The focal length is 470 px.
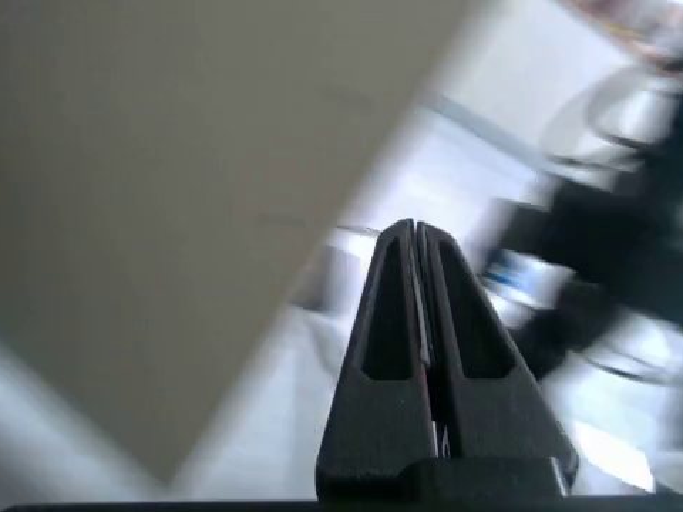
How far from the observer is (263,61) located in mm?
394

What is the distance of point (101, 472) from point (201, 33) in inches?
23.98

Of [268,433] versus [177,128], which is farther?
[268,433]

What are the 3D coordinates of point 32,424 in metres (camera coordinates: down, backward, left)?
(0.234, -0.673, 0.426)

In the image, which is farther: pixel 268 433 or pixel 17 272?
pixel 268 433

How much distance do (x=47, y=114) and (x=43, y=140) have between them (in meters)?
0.029

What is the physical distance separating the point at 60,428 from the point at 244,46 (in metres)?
0.609

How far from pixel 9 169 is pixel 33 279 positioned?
14.5cm

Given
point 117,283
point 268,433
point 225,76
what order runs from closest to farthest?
point 225,76
point 117,283
point 268,433

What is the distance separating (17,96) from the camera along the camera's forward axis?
42.4 cm

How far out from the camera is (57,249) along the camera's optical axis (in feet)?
1.749

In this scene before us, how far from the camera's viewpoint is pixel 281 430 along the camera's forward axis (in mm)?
834

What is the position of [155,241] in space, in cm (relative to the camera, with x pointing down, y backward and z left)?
(-1.6, -51.5, 19.7)

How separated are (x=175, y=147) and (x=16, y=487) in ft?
1.661

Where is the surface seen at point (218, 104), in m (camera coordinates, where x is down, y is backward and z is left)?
(-0.133, -0.419, 0.107)

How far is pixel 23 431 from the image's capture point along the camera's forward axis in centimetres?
66.5

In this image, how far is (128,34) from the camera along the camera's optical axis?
0.384 metres

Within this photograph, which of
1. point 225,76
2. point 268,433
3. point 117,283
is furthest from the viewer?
point 268,433

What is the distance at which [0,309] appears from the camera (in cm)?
59.7

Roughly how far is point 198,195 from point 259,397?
48.7 cm

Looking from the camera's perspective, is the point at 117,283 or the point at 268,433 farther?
the point at 268,433

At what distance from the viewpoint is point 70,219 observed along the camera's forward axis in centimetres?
50.8

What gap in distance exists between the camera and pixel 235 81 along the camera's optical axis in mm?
405
